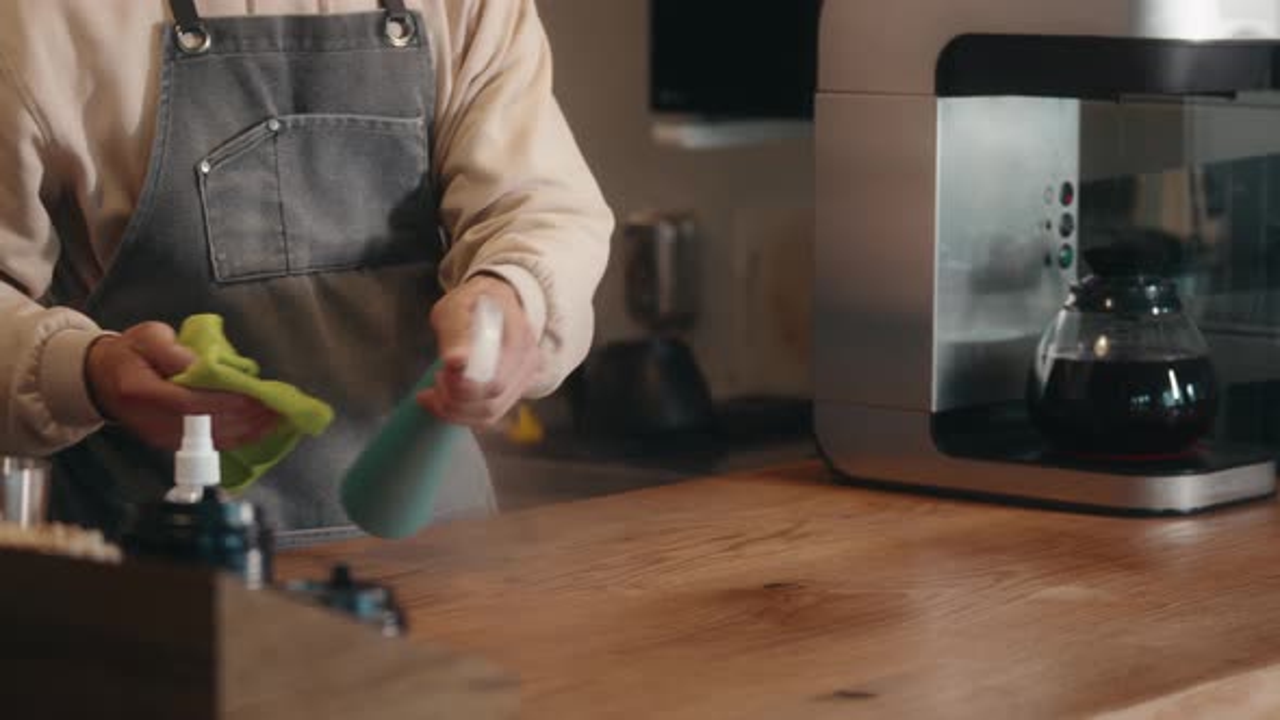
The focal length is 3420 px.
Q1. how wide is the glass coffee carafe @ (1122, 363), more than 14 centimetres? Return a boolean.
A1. True

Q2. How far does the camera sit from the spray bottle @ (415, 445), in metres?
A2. About 2.656 metres from the camera.

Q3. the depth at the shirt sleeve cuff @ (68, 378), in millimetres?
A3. Depth: 2935 millimetres.

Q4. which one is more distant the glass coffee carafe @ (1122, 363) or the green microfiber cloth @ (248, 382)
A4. The glass coffee carafe sits farther back.

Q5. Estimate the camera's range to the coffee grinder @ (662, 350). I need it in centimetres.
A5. 473.0 centimetres or so.

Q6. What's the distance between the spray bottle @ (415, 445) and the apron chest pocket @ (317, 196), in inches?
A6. 23.1 inches or so.

